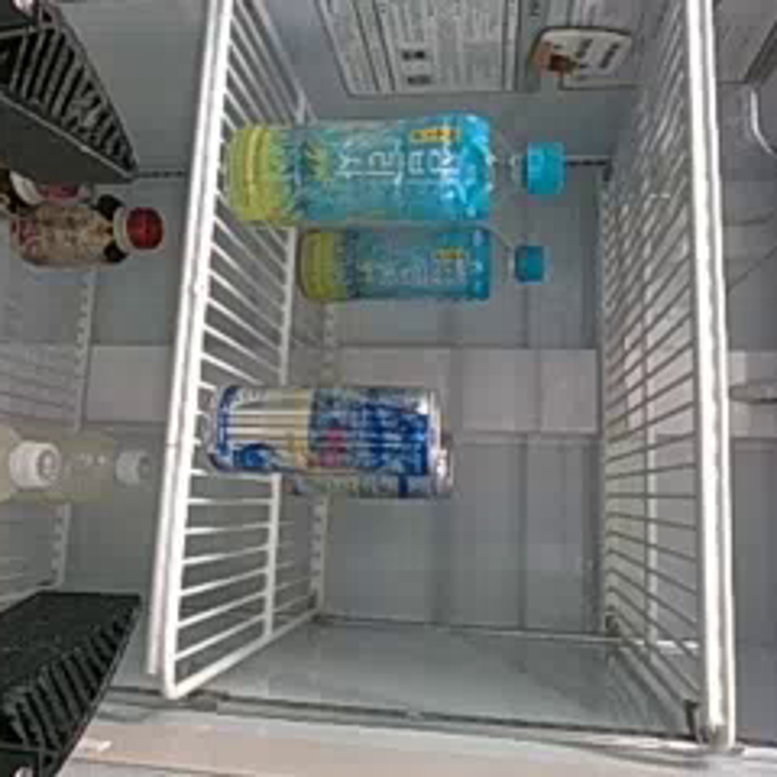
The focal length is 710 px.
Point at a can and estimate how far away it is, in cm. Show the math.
Location: (292, 428)
Edges: (208, 427), (438, 431)
Size in the image = √((438 - 208)² + (431 - 427)²) = 230 px
Actual size ≈ 13.2 cm
Depth = focal length × actual size / size in the image = 710 × 13.2 / 230 = 40.7 cm
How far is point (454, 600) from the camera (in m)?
0.691
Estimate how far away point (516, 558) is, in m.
0.692
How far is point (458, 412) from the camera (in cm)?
71.1
